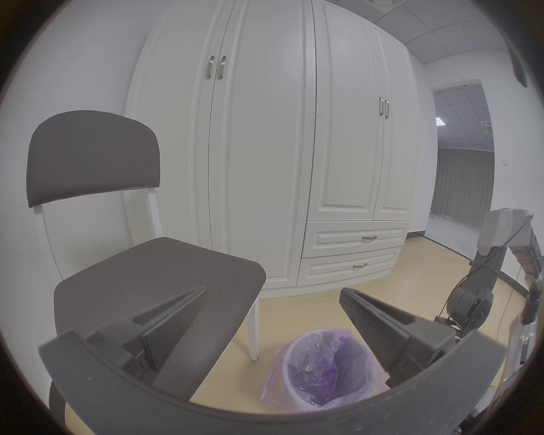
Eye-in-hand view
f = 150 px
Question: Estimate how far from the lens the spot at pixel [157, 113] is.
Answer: The depth is 15.6in.

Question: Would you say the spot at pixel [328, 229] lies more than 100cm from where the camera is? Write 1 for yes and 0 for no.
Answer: 0

